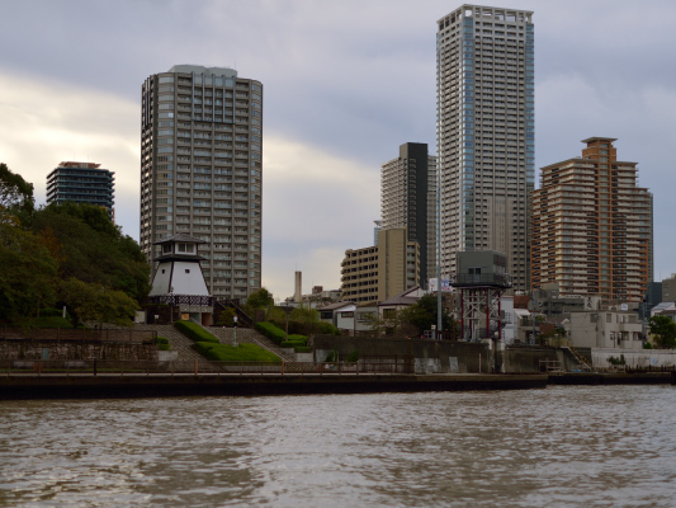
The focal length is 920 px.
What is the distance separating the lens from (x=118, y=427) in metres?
42.7

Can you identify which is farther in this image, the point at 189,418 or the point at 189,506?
the point at 189,418

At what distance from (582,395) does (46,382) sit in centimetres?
4536

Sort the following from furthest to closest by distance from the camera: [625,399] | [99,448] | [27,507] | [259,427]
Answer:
[625,399]
[259,427]
[99,448]
[27,507]

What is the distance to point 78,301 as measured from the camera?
245 feet

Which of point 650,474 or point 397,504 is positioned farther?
point 650,474

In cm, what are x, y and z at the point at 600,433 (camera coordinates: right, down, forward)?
(1275, 872, 4452)

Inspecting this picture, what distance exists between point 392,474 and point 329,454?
16.9 ft

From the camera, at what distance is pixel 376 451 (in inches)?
1414

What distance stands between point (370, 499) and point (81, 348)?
53247 mm

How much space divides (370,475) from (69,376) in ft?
119

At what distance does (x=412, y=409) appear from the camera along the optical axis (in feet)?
188

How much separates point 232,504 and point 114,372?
45522 millimetres

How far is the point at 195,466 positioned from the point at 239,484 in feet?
12.3

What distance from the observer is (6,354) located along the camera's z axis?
229 feet

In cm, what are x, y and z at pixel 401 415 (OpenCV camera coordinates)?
(362, 923, 5224)

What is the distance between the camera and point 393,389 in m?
77.6

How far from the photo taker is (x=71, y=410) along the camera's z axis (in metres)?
51.0

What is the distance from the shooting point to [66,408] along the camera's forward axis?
52653mm

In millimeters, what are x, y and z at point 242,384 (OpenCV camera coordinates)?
(-7101, 9705, 68269)

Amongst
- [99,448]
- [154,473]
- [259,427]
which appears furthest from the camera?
[259,427]

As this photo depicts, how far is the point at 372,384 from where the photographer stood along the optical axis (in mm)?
76269

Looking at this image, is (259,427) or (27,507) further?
(259,427)
